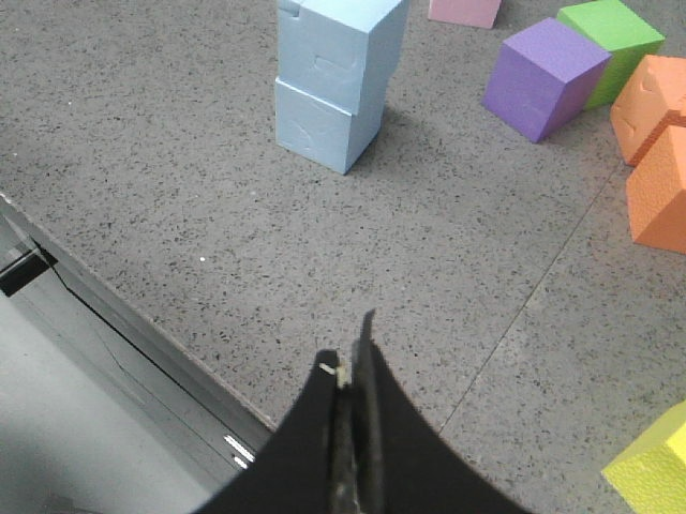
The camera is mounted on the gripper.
Prompt: For this image, determine the depth of pixel <112, 401>. I need it in cm. Just the number.
Response: 111

Prompt: For this image, determine the depth of pixel <636, 120>. I need it in cm. Just the number.
Response: 41

Prompt: For this image, determine the depth of pixel <403, 29>. I need it in cm. Just the number.
Response: 35

